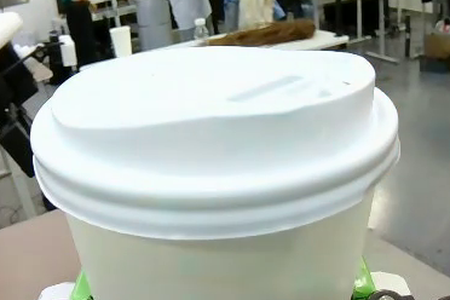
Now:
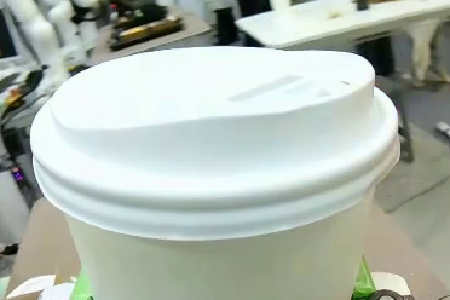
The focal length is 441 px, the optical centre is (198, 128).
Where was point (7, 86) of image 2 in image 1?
out of view
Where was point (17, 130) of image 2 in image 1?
out of view
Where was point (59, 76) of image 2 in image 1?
out of view
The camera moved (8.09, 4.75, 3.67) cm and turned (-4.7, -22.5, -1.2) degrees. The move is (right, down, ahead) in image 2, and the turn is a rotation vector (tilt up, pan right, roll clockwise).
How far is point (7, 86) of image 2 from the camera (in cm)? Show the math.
Same point in image 1: out of view, so can't triangulate
Estimated depth: about 250.6 cm
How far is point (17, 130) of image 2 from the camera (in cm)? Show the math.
Same point in image 1: out of view, so can't triangulate
Estimated depth: about 217.8 cm
